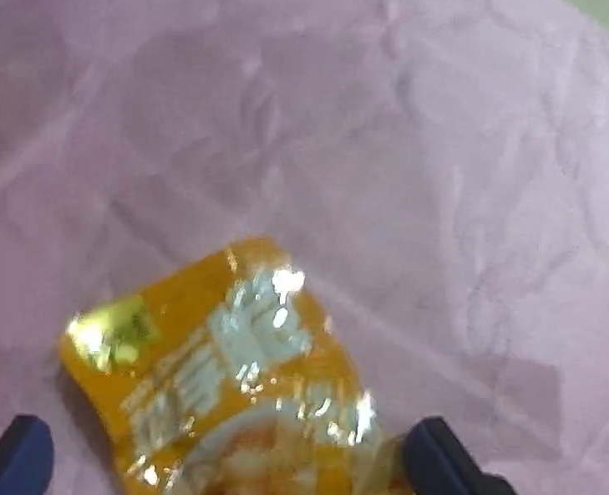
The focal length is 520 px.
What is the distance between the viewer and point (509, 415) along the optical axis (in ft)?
0.407

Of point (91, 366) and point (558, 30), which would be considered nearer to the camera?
point (91, 366)

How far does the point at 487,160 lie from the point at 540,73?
0.056 metres

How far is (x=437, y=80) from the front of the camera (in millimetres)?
167

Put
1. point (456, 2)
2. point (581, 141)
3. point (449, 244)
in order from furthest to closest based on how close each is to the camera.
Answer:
point (456, 2) > point (581, 141) > point (449, 244)

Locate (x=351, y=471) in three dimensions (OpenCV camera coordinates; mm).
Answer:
(12, 52, 113)

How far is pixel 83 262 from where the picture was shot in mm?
128

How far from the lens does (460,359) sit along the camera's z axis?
0.423 ft

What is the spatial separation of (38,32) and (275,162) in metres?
0.108

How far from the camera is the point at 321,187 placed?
0.145 metres

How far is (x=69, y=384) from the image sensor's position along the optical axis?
0.115 m

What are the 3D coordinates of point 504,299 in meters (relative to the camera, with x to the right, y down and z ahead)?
(0.057, 0.014, 0.137)

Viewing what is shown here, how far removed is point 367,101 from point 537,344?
3.54 inches

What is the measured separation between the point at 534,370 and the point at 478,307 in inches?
0.96

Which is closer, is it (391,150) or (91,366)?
(91,366)

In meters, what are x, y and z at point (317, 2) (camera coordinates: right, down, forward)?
(0.008, -0.092, 0.178)

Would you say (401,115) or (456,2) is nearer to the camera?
(401,115)

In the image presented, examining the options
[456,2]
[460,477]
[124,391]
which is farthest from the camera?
[456,2]

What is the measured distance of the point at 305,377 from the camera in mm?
121

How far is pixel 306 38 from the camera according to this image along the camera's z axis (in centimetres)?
16.9

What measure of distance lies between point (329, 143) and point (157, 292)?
6.7 centimetres

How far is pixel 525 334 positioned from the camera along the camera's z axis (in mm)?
133
